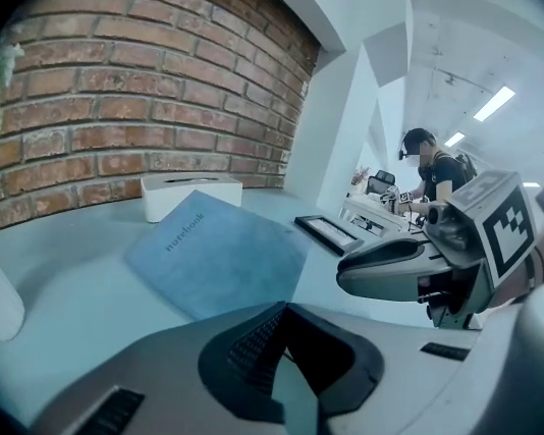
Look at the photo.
Does the camera see pixel [345, 249] from a shorter distance than pixel [409, 105]? Yep
Please give distance of pixel [191, 112] from pixel [312, 97]. Answer in centimeters. No need to be exact. 49 cm
i need the depth for pixel [312, 97]
Answer in centimeters. No need to be exact. 55 cm
Please tell me the depth of pixel [191, 112] as seen from the camera. Answer in centimeters. No need to be exact. 33 cm
From this vantage point, how far off is pixel [333, 122], in centimeters? No need to be exact. 52 cm
